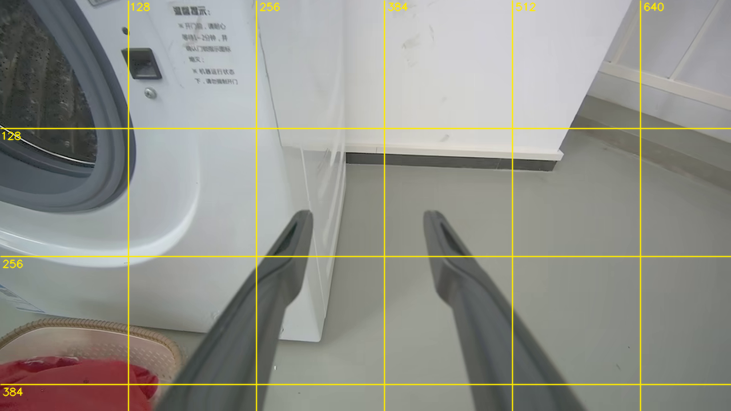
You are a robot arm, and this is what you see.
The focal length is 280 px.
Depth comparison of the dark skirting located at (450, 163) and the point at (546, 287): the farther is the dark skirting located at (450, 163).
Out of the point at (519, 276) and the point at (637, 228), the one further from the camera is the point at (637, 228).
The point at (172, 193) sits 296 mm from the camera.
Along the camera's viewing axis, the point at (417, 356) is 510 mm out.
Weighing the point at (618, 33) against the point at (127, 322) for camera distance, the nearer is the point at (127, 322).
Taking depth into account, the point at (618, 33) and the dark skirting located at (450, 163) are 905 mm apart.
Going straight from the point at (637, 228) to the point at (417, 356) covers 734 mm.
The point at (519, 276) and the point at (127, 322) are 795 mm apart.
